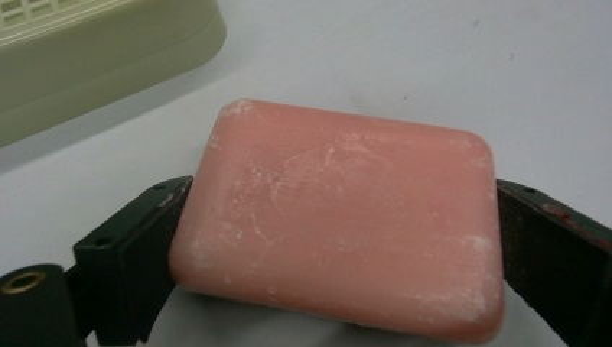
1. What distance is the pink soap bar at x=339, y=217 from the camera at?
6.8 centimetres
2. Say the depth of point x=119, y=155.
11.2 centimetres
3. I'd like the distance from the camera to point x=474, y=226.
6.8 centimetres
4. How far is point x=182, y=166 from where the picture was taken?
11.0 centimetres
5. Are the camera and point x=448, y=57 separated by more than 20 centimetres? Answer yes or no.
no
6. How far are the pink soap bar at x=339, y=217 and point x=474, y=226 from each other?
2.9 centimetres
